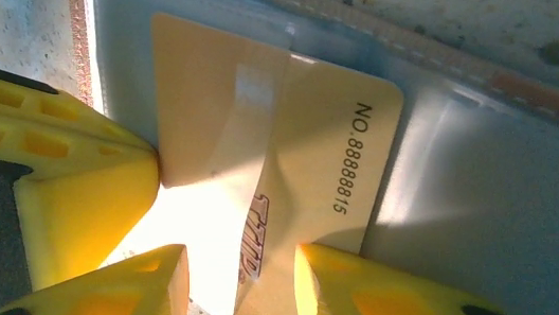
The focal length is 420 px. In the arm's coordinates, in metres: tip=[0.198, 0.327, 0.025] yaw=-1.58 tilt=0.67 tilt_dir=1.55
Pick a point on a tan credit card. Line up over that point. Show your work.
Tan credit card: at (319, 127)
Going straight down, the gripper lands at: (268, 237)
Offset right in the image ≈ 0.011 m
Offset up in the image ≈ 0.033 m
Image right, in the arm's axes = (cos(yaw), sin(yaw)) = (cos(-1.58), sin(-1.58)) = (-0.009, -1.000)
Image up, in the arm's axes = (-sin(yaw), cos(yaw)) = (1.000, -0.009)
Move = offset right · image right + offset up · image up = 0.011 · (-0.009, -1.000) + 0.033 · (1.000, -0.009) = (0.033, -0.011) m
Target = tip + move = (0.198, 0.327) + (0.033, -0.011) = (0.231, 0.316) m
Length of the move = √(0.033² + (-0.011)²) = 0.035 m
Lined up before the move (within 0.02 m)? 0.035 ≥ 0.02, so no
